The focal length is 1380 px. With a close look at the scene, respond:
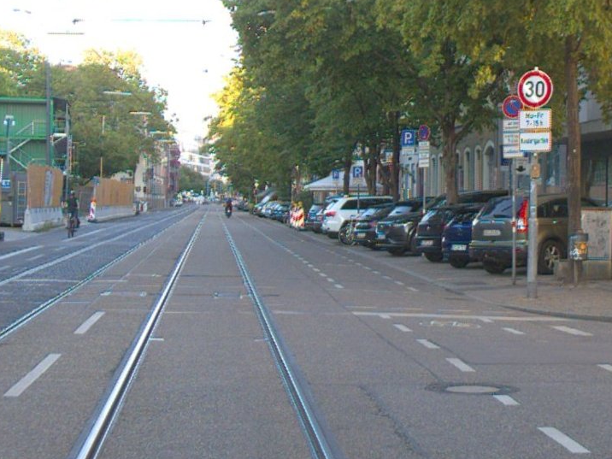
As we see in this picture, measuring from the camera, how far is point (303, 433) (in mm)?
9051

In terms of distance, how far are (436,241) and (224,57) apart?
35.6 metres

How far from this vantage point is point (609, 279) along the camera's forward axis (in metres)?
26.1

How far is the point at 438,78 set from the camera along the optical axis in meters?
41.8

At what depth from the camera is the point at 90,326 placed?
16.7m

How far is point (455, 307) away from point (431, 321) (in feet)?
9.89

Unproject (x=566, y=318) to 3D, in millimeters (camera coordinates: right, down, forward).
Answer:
(3624, 1173, 19150)

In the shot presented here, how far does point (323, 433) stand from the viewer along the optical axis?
30.4 feet

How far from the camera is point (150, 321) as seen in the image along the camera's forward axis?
17.4 m

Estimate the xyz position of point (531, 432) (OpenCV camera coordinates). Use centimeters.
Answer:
(152, 130, 930)

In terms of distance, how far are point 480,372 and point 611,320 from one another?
279 inches

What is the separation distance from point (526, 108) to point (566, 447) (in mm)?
17781

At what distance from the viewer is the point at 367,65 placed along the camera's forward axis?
42411mm

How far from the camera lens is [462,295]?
24.3 metres

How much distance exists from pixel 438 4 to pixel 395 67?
12862 mm

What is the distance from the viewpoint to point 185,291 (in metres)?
23.3

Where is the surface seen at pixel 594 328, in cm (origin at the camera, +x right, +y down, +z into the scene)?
(369, 120, 1756)
